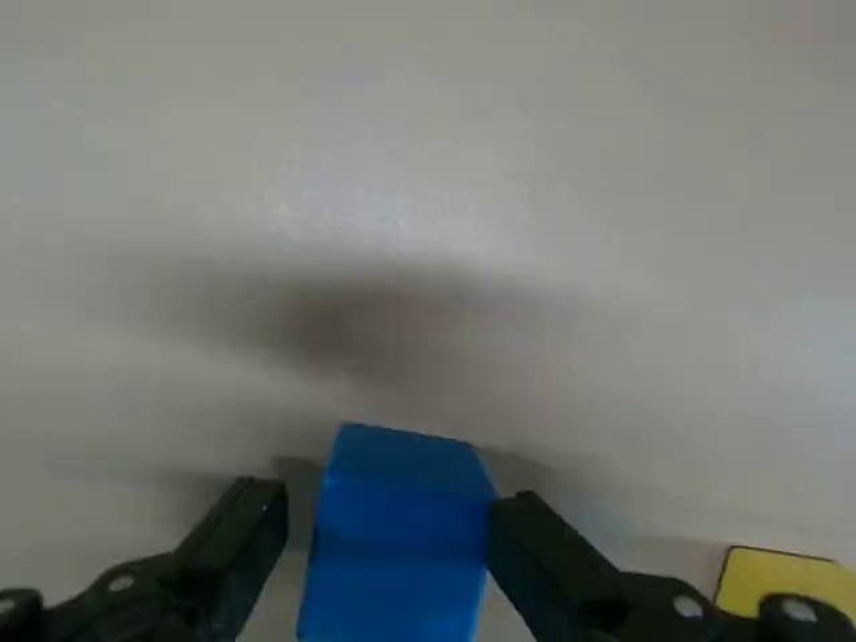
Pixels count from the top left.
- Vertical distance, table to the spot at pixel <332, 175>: 0 inches
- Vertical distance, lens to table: 7 inches
